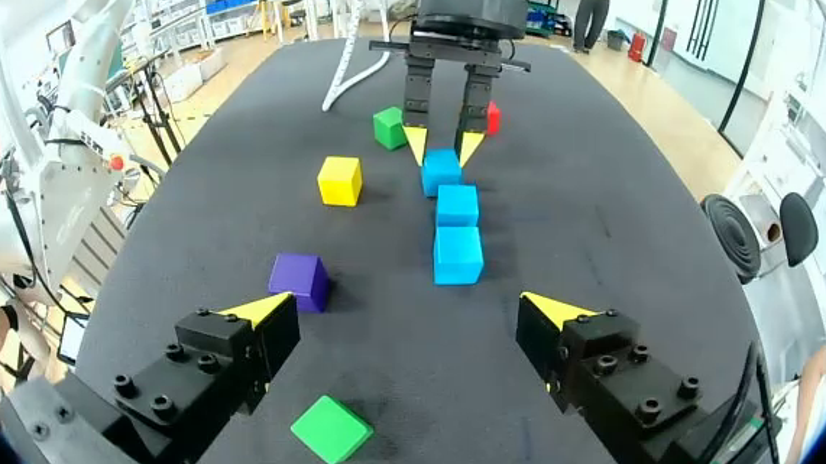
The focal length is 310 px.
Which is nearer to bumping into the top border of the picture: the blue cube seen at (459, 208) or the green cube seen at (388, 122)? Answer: the green cube
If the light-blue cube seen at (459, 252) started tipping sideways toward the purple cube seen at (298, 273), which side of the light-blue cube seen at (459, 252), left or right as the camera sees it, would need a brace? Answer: left
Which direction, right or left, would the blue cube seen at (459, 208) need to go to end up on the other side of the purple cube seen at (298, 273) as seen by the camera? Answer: left
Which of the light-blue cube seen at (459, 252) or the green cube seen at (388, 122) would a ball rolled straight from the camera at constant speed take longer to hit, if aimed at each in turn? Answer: the green cube
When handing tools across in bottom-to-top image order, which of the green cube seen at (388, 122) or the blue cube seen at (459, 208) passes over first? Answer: the blue cube
